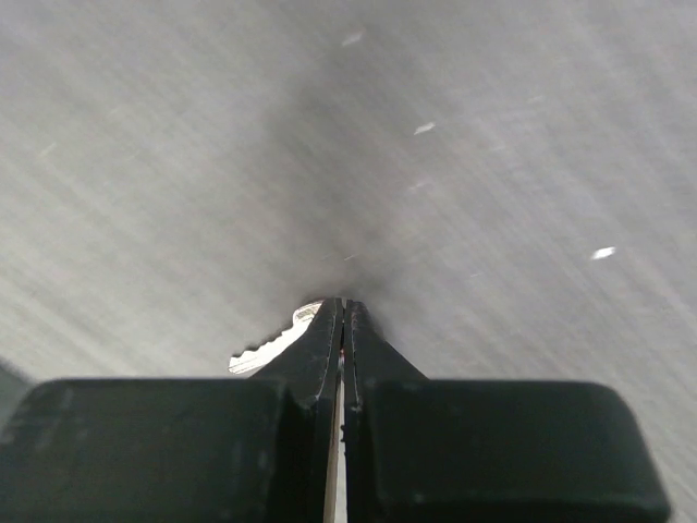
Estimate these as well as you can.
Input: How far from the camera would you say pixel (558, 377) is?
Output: 17 centimetres
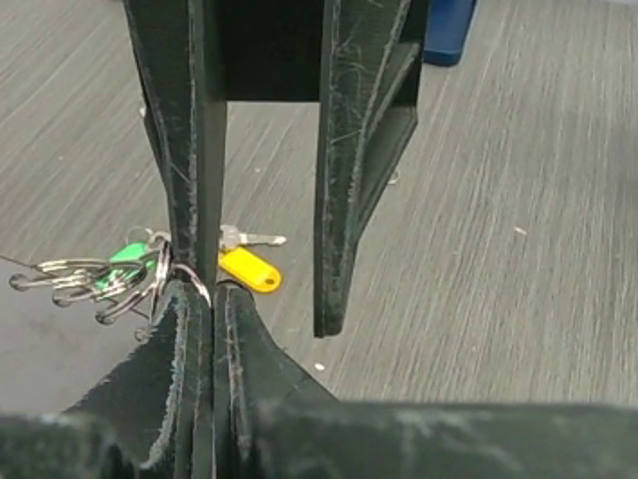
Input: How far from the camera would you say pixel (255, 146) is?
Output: 55 centimetres
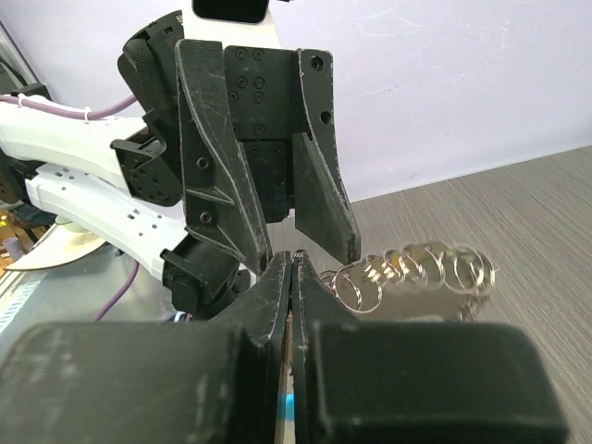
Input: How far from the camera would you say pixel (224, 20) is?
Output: 20 centimetres
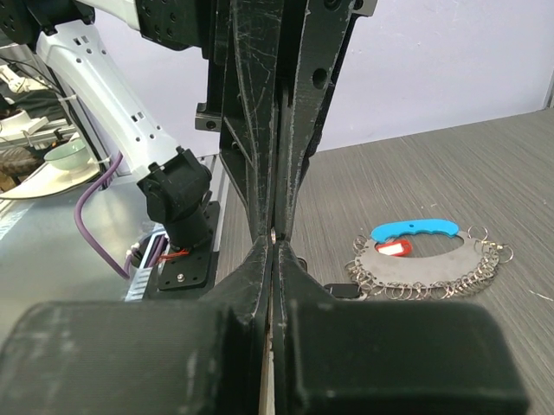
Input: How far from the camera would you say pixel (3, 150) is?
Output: 114 centimetres
